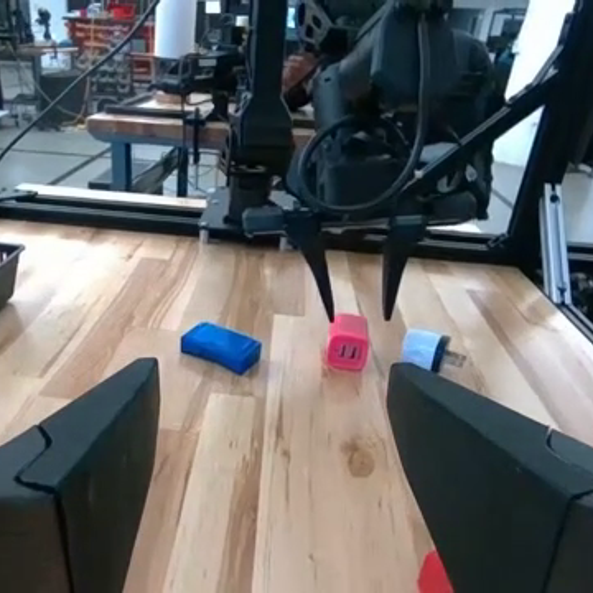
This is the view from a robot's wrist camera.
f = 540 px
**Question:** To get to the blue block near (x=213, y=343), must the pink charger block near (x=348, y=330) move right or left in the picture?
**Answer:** Left.

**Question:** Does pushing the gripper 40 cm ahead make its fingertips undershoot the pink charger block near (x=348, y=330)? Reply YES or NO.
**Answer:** NO.

